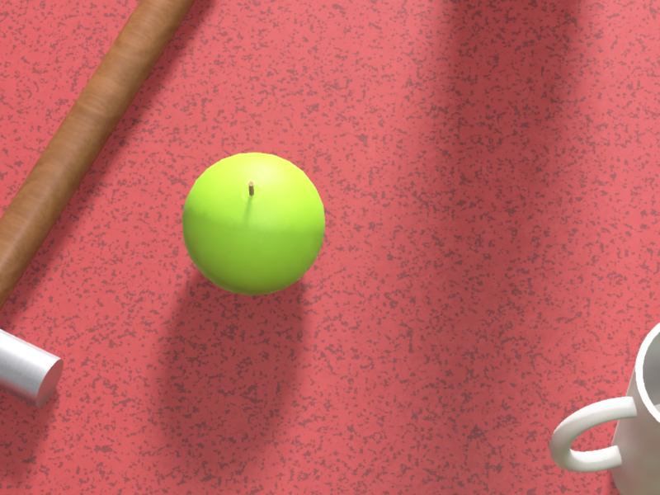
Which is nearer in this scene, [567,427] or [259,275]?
[567,427]

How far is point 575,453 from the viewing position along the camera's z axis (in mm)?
1115

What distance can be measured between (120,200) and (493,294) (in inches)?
7.85

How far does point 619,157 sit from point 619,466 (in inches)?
7.18

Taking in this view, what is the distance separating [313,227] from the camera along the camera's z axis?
3.789ft

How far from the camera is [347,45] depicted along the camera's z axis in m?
1.258

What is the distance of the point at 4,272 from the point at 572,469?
299mm

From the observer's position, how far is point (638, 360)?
105.9 cm

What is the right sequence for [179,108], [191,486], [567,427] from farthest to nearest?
1. [179,108]
2. [191,486]
3. [567,427]

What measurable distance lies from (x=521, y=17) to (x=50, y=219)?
27.9 centimetres

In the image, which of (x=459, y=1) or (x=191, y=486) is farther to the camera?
(x=459, y=1)

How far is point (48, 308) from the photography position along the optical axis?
46.85 inches

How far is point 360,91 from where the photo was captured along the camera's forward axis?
1.246 meters

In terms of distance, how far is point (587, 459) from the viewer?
3.673ft

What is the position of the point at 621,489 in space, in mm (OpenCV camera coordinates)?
(142, 118, 1142)

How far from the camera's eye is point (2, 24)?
1.264 metres

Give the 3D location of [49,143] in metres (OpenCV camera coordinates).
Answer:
(-0.145, -0.053, 1.209)
